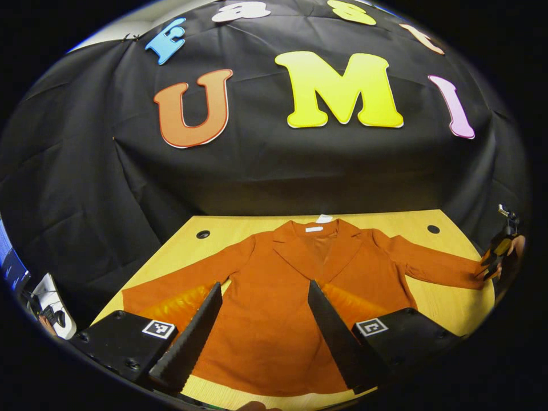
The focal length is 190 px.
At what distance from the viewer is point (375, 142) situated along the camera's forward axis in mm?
432

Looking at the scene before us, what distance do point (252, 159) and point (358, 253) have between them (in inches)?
16.47

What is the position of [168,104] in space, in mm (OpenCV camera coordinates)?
(-366, -405, 468)

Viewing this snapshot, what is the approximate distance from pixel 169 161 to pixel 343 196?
620mm

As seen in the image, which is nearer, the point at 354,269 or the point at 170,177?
the point at 354,269

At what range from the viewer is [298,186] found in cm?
55.5

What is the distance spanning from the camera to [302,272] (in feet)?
1.300

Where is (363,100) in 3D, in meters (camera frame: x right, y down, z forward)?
(0.252, -0.331, 0.382)

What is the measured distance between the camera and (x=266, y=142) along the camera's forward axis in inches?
19.36

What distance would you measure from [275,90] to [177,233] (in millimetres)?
662

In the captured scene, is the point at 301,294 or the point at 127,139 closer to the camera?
the point at 301,294

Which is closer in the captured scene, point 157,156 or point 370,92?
point 370,92

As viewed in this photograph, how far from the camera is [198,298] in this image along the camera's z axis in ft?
0.344

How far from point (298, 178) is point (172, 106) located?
51.8cm

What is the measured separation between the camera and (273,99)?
0.434 metres

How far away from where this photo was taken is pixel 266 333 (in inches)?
10.09

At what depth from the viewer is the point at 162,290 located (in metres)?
0.360
